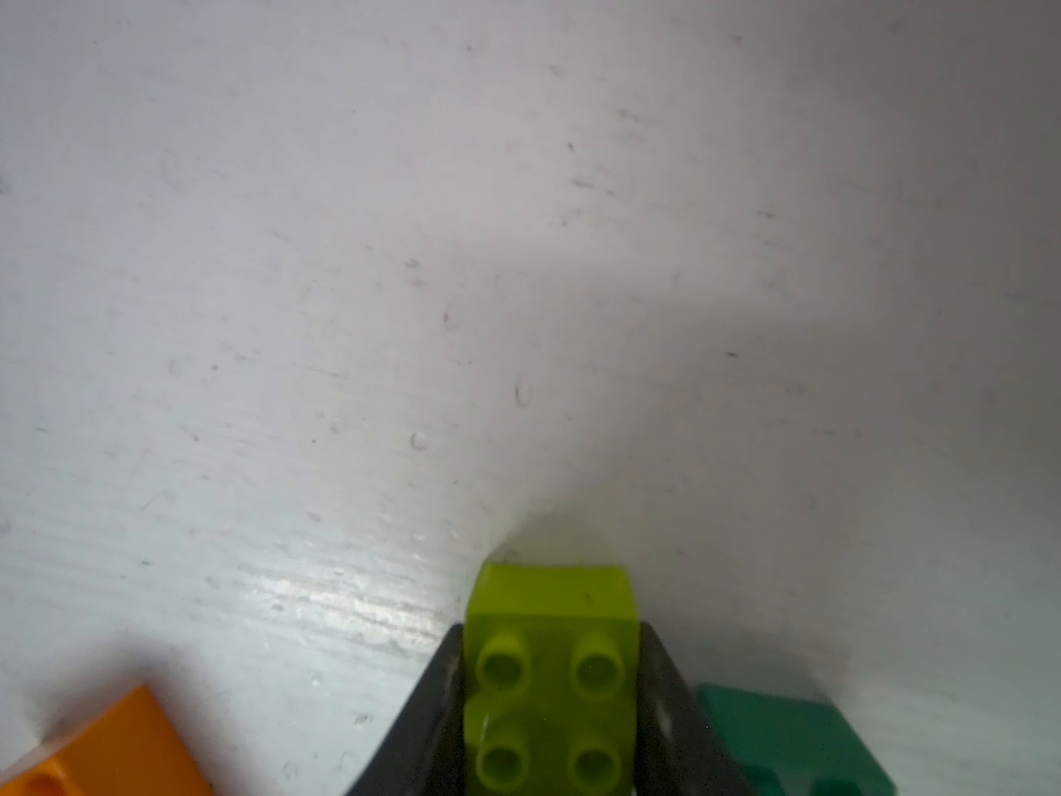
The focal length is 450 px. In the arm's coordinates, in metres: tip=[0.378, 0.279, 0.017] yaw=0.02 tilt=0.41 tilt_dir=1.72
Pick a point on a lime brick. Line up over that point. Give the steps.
Lime brick: at (551, 678)
Spot straight below the gripper: (552, 648)
Error right in the image ≈ 0.000 m
Error up in the image ≈ 0.005 m (measured in the arm's xy plane; from this camera angle, the point appears below the landing spot)
Image right, in the arm's axes = (cos(yaw), sin(yaw)) = (cos(0.02), sin(0.02)) = (1.000, 0.020)
Image up, in the arm's axes = (-sin(yaw), cos(yaw)) = (-0.020, 1.000)
Move = error right × image right + error up × image up = 0.000 × (1.000, 0.020) + 0.005 × (-0.020, 1.000) = (0.000, 0.005) m
Target = tip + move = (0.378, 0.279) + (0.000, 0.005) = (0.378, 0.284) m
Length of the move = √(0.000² + 0.005²) = 0.005 m
Already lined up (within 0.02 m)? 0.005 < 0.02, so yes
